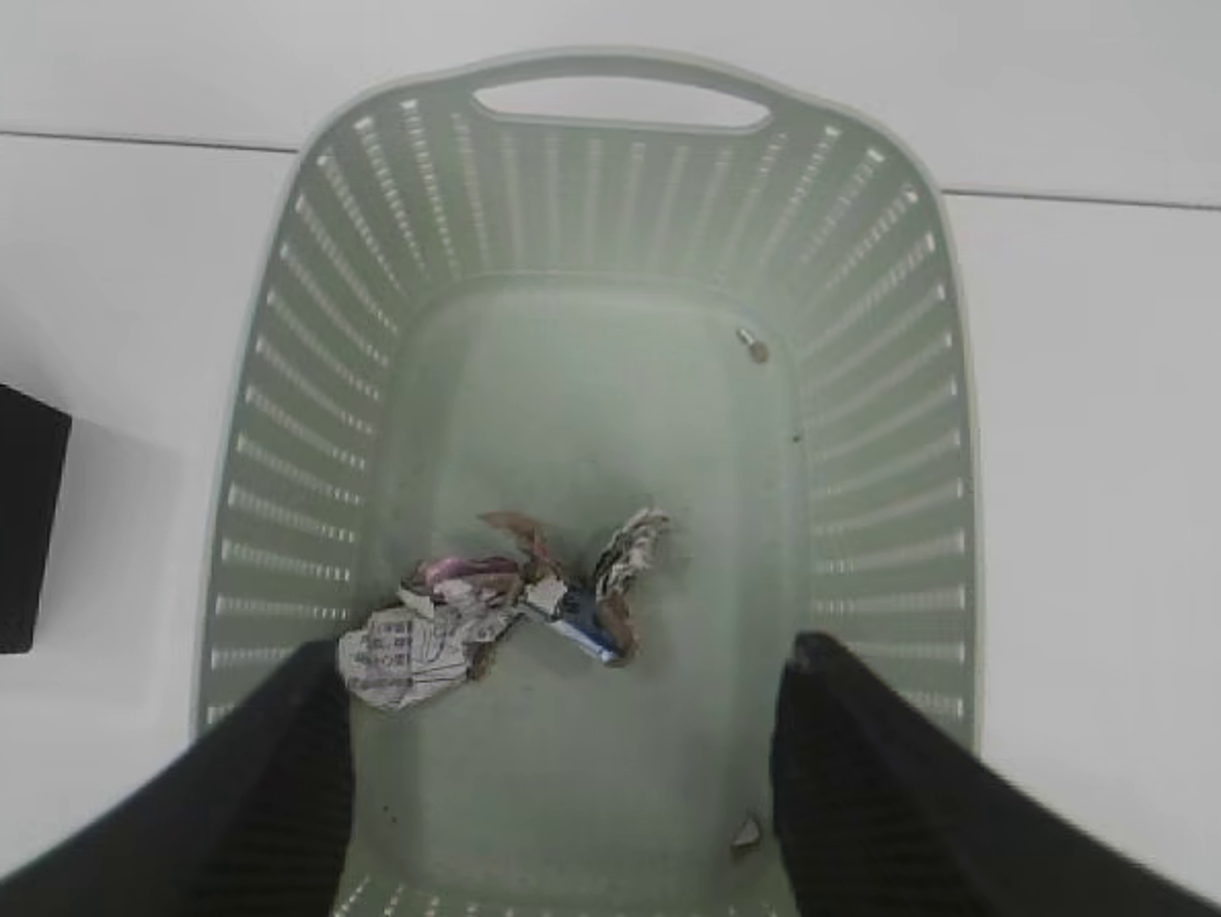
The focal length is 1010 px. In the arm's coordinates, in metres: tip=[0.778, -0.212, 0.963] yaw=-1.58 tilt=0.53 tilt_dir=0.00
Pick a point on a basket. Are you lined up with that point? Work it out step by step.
Basket: at (506, 307)
Where the gripper would land: (551, 606)
Offset right in the picture ≈ -0.013 m
Offset up in the picture ≈ 0.091 m
Picture right, in the arm's axes = (cos(yaw), sin(yaw)) = (cos(-1.58), sin(-1.58)) = (-0.009, -1.000)
Picture up, in the arm's axes = (-sin(yaw), cos(yaw)) = (1.000, -0.009)
Move = offset right × picture right + offset up × picture up = -0.013 × (-0.009, -1.000) + 0.091 × (1.000, -0.009) = (0.091, 0.012) m
Target = tip + move = (0.778, -0.212) + (0.091, 0.012) = (0.869, -0.200) m
Length of the move = √(0.091² + 0.012²) = 0.092 m
Lined up (within 0.02 m)? 0.092 ≥ 0.02, so no
